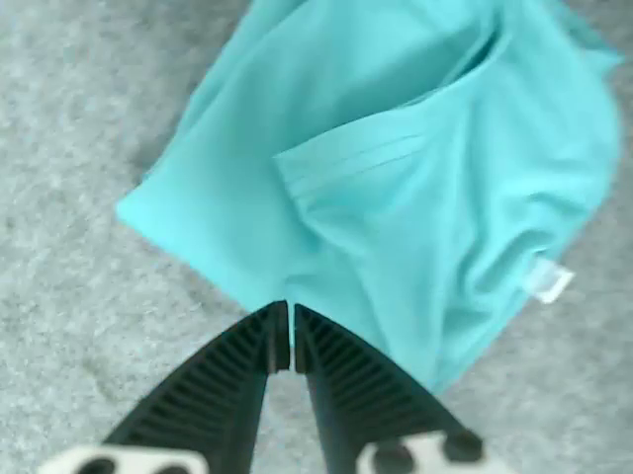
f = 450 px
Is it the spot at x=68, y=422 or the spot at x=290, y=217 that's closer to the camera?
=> The spot at x=290, y=217.
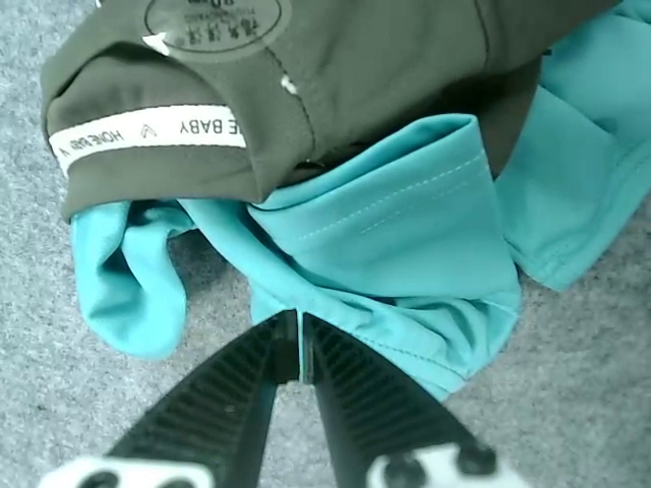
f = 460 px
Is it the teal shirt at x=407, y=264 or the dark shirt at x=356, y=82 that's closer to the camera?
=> The dark shirt.
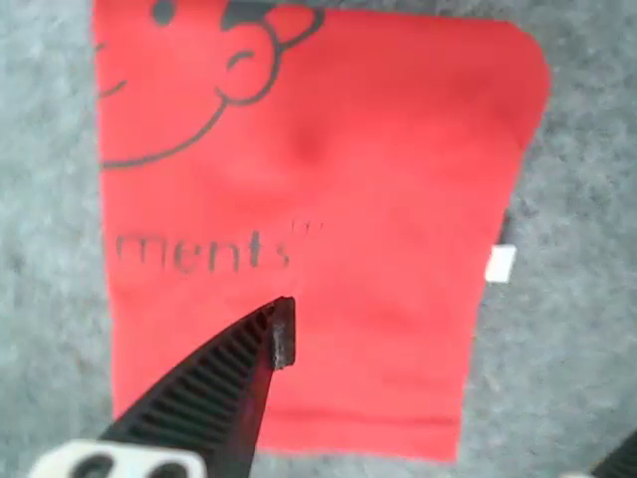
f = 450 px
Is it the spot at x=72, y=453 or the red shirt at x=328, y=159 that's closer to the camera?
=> The spot at x=72, y=453.
